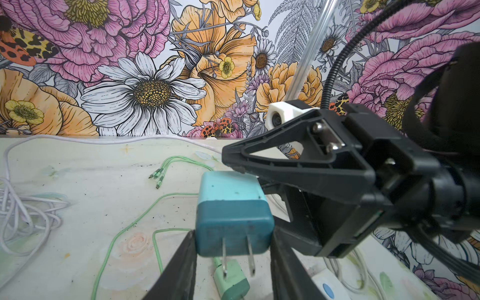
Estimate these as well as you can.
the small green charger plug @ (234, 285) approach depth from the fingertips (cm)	7.5
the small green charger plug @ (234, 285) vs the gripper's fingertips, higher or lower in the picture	lower
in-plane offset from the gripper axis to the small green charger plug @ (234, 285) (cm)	right by 0.2, down by 20.1
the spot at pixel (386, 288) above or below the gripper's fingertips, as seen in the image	below
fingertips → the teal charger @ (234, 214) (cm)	1.9
